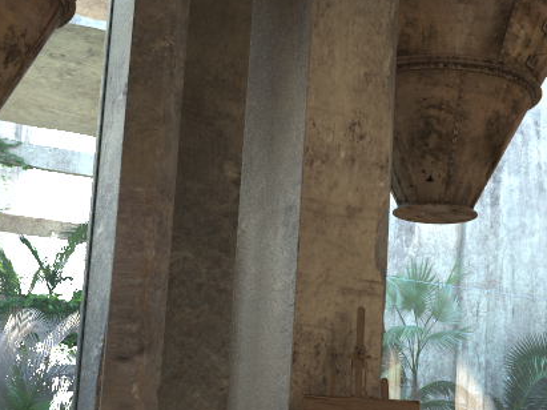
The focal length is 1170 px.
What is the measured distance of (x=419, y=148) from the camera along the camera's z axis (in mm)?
11050

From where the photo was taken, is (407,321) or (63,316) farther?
(407,321)

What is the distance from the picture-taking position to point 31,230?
52559 mm

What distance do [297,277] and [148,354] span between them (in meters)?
1.61

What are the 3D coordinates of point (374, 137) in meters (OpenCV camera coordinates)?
(0.67, -0.44, 7.78)

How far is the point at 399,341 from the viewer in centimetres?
5264

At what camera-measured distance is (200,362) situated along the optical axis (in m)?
11.0

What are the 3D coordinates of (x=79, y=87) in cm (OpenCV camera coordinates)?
(-849, -512, 5146)

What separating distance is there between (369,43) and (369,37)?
0.13ft

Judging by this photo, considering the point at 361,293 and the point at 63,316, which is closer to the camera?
the point at 361,293

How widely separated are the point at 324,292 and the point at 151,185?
1856mm

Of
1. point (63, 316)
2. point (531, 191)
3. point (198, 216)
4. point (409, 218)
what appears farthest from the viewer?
point (531, 191)

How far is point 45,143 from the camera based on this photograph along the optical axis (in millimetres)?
25767

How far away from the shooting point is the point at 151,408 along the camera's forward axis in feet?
27.6

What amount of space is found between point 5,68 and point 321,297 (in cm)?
370

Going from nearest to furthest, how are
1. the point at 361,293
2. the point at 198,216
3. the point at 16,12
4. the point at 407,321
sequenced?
the point at 361,293
the point at 16,12
the point at 198,216
the point at 407,321

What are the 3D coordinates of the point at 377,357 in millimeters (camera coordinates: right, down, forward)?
(668, 982, 7484)

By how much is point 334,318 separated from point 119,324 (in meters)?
1.84

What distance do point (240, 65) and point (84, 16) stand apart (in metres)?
42.5

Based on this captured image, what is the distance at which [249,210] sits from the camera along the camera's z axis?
829 cm

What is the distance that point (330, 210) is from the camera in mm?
7550

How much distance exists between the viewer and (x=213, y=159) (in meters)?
11.1

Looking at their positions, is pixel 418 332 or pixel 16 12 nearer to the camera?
pixel 16 12
